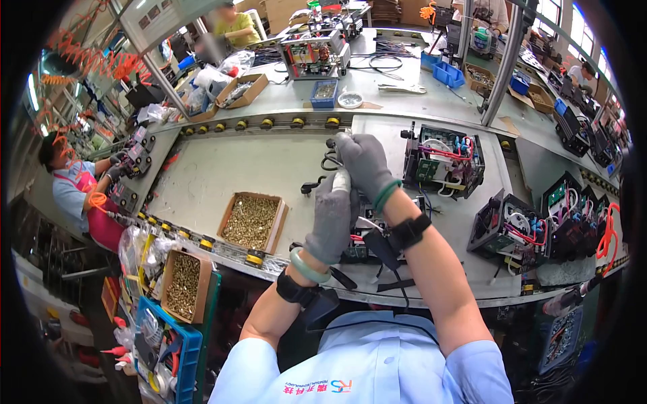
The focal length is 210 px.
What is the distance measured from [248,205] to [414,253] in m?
0.587

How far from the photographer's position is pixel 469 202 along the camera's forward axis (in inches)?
19.01

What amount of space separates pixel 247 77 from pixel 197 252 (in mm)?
967

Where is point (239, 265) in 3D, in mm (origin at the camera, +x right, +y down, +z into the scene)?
(-235, 197, 540)

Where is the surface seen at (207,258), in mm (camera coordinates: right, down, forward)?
(-360, 196, 562)

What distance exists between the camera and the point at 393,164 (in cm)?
61.1

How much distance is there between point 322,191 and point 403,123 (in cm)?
54.1

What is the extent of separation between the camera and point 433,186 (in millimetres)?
507

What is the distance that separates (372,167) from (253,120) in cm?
75.6

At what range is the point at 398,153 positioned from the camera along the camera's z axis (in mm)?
612

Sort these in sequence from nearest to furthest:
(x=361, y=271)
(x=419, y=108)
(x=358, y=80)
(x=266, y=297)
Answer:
1. (x=266, y=297)
2. (x=361, y=271)
3. (x=419, y=108)
4. (x=358, y=80)

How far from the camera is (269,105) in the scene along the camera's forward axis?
33.98 inches

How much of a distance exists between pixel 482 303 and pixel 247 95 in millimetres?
1191

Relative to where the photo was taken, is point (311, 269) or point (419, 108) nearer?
point (311, 269)

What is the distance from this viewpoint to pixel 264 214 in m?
0.670

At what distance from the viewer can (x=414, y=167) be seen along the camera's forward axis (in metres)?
0.470

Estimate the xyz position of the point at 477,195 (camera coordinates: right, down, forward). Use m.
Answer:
(0.460, -0.004, 0.479)

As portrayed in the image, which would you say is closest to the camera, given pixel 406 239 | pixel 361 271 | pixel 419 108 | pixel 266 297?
pixel 406 239

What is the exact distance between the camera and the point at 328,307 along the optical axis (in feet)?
0.901

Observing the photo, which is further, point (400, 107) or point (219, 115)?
point (219, 115)

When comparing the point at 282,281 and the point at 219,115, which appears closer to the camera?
the point at 282,281

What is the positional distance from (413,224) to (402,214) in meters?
0.021

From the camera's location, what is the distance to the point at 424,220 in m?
0.252
